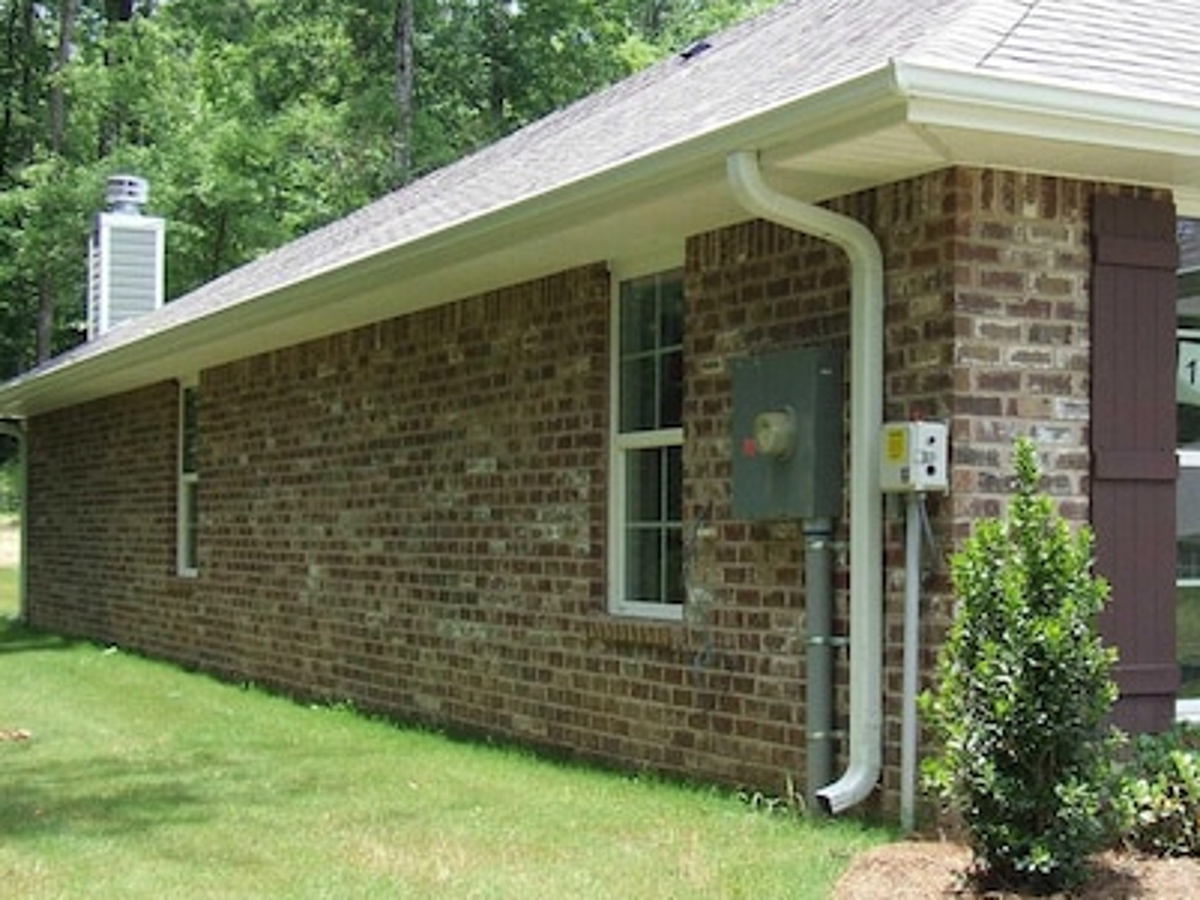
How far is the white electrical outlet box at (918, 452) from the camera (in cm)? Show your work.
Opposite edges: (916, 420), (916, 492)
Actual size: about 25.3 cm
Size in the image = 492 - 420 = 72 px
Focal length: about 1780 px
Distance from the camera = focal length * actual size / size in the image = 1780 * 25.3 / 72 = 625.5 cm
